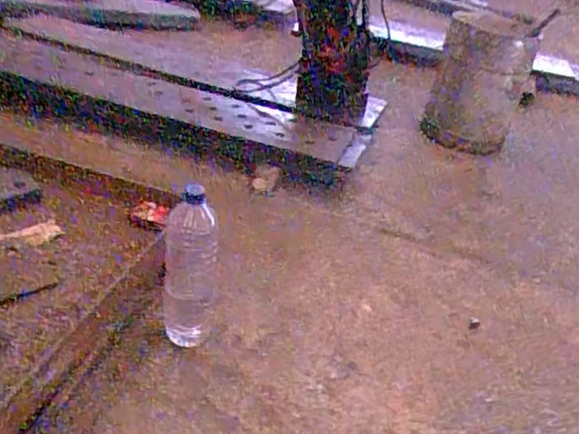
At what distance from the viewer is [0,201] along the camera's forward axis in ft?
3.54

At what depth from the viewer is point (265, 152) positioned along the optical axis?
59.94 inches

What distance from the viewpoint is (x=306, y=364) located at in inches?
41.25

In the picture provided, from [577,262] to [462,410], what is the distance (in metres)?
0.73

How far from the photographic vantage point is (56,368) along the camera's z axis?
892 millimetres

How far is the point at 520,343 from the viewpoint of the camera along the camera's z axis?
46.51 inches

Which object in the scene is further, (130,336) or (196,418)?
(130,336)

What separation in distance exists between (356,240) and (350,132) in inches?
14.72

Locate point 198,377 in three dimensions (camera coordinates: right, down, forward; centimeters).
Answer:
(-15.6, 27.7, 99.7)

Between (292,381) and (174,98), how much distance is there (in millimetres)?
904

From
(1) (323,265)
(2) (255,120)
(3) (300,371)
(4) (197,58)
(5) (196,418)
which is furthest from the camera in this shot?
(4) (197,58)

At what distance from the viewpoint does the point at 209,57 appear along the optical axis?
68.54 inches

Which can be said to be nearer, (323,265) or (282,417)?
(282,417)

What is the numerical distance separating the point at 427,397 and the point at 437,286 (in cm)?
33.4

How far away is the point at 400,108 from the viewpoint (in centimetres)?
186.2

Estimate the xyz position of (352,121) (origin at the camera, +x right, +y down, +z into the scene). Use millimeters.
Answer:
(176, -267, 1612)

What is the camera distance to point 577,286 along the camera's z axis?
4.590ft

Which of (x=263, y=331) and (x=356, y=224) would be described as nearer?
(x=263, y=331)

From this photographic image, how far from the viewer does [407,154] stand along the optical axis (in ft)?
5.95

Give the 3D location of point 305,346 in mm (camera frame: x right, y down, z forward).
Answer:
(31, 244, 1087)

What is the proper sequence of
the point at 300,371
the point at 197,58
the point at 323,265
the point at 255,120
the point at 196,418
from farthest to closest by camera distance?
the point at 197,58, the point at 255,120, the point at 323,265, the point at 300,371, the point at 196,418

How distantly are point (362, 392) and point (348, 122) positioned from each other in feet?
2.71

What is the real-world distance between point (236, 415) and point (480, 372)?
47.6cm
